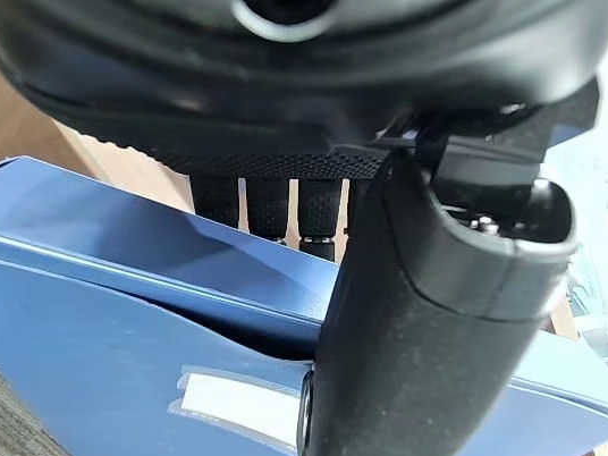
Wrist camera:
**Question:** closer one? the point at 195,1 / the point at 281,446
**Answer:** The point at 195,1.

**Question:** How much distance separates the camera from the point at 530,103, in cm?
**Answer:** 5.3 centimeters.

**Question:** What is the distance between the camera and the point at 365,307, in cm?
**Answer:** 6.7 centimeters.

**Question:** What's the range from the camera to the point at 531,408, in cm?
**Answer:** 12.3 centimeters.

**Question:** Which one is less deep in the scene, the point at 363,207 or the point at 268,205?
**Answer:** The point at 363,207.

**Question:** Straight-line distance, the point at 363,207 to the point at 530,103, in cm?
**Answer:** 3.1 centimeters.

